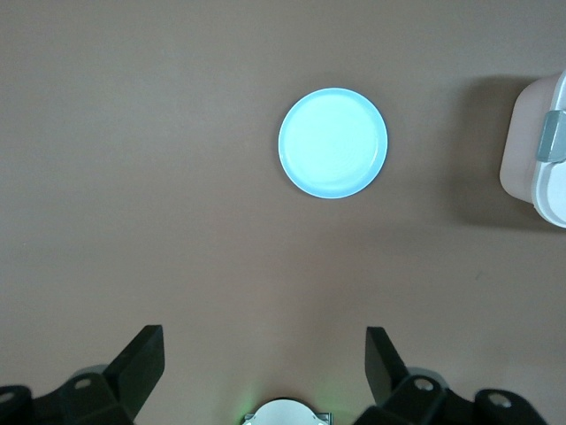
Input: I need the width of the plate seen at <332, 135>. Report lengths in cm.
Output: 18.3 centimeters
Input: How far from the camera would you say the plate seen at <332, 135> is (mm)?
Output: 587 millimeters
